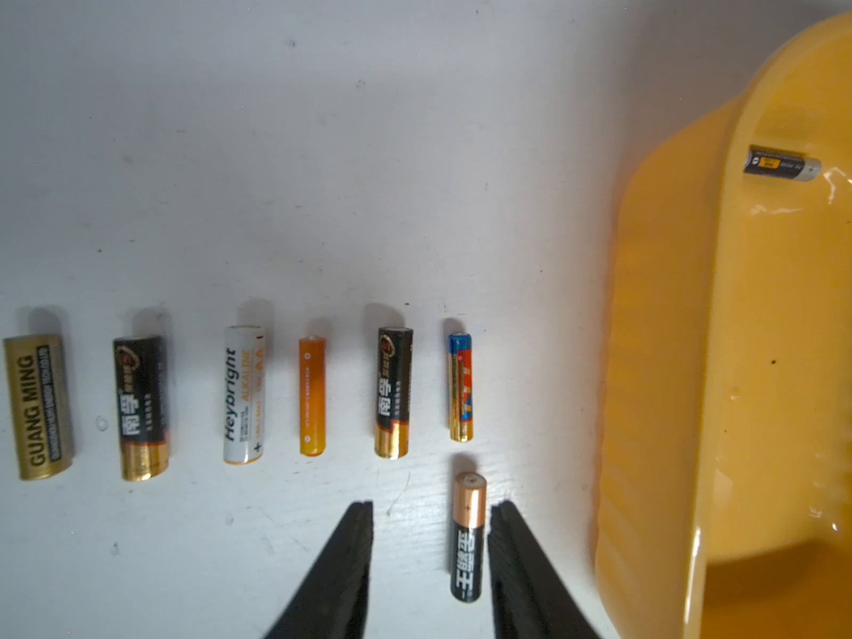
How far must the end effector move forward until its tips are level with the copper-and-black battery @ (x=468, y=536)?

3.3 centimeters

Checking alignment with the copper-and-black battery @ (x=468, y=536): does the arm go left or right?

right

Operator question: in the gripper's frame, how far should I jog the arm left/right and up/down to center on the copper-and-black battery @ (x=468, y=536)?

right 1.4 centimeters, then down 5.8 centimeters

